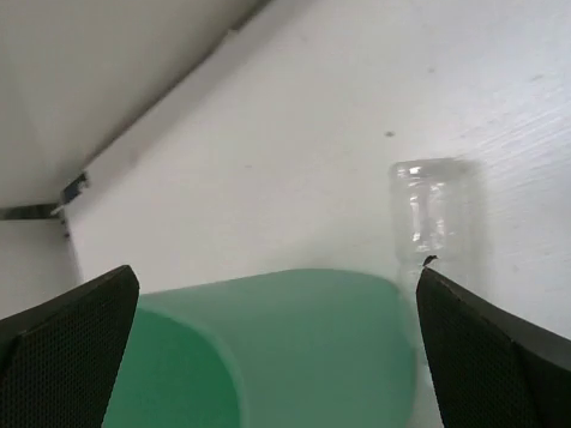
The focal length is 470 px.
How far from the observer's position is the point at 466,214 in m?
0.436

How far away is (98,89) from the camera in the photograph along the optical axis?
0.673 m

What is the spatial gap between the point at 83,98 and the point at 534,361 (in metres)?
0.719

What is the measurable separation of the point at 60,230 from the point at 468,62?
912 millimetres

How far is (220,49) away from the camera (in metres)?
0.634

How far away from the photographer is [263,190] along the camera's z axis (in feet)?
1.976

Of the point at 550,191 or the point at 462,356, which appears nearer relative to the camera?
the point at 462,356

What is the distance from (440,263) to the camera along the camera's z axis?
17.91 inches

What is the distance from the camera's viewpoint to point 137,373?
1.476ft

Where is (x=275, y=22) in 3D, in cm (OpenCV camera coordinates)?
(-1.2, -23.1, 56.9)

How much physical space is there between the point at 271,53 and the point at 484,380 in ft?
1.762

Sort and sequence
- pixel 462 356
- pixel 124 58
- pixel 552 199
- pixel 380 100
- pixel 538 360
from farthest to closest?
pixel 124 58 → pixel 380 100 → pixel 552 199 → pixel 462 356 → pixel 538 360

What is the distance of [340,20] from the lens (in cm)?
51.1

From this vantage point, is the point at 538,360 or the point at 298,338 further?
the point at 298,338

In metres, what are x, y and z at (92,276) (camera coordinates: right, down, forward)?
(-0.369, 0.120, 0.903)

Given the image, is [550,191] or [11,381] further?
[550,191]

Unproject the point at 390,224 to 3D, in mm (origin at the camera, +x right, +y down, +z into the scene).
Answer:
(110, 11, 488)

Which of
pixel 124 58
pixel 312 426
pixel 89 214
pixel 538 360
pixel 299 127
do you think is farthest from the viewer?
pixel 89 214

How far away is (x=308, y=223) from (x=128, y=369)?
0.823 ft

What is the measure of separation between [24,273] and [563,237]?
94.6 cm

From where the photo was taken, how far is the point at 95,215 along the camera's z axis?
876mm

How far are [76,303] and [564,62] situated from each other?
410 millimetres

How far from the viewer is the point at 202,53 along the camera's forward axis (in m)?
0.659
